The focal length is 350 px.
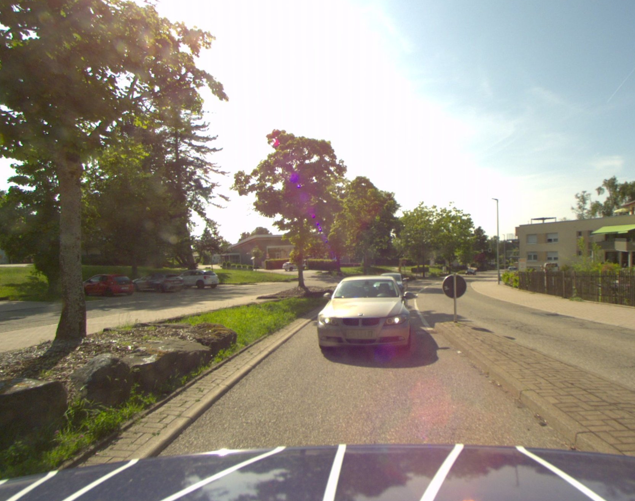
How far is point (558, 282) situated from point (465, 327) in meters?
10.8

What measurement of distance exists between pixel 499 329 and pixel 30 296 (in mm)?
26247

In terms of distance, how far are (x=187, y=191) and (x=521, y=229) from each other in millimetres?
52337

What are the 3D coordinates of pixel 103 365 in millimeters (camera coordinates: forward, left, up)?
(4730, 2805, -1533)

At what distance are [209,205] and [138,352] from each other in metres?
40.3

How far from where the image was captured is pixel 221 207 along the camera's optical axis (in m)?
43.5

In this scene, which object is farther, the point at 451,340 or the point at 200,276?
the point at 200,276

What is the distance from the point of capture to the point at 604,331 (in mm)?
7869

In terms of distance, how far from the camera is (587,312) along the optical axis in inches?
421

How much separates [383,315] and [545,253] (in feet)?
192

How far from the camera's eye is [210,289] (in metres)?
30.1

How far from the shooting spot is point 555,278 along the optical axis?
1588 cm

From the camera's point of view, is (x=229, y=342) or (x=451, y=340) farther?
(x=451, y=340)

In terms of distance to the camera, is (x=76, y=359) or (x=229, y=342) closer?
(x=76, y=359)

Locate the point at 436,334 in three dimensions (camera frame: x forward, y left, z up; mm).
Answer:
(8148, -2942, -2074)

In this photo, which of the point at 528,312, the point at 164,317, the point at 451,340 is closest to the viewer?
the point at 451,340

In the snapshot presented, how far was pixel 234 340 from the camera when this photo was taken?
737cm

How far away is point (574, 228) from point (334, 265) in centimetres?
3653

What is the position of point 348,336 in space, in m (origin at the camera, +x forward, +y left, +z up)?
(6.60, -0.64, -1.68)

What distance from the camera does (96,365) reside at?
4.67 metres

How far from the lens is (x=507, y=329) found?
8752 mm

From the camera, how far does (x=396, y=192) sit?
6639cm

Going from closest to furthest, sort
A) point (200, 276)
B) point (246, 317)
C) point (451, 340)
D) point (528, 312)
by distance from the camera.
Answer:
point (451, 340) → point (246, 317) → point (528, 312) → point (200, 276)
